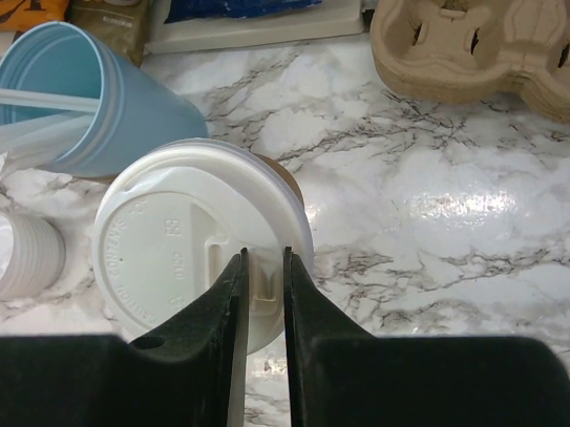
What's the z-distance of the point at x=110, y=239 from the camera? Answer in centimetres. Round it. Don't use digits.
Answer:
sixteen centimetres
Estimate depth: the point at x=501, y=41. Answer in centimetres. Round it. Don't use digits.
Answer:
twenty-nine centimetres
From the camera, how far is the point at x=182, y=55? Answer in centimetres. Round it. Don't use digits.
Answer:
forty-four centimetres
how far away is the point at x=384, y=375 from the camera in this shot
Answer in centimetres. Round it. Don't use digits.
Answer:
three centimetres
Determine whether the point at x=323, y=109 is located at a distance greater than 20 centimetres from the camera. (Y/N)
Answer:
Y
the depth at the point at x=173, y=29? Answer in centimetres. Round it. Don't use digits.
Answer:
forty-one centimetres
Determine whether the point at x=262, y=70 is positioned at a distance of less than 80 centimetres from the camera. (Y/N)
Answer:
Y
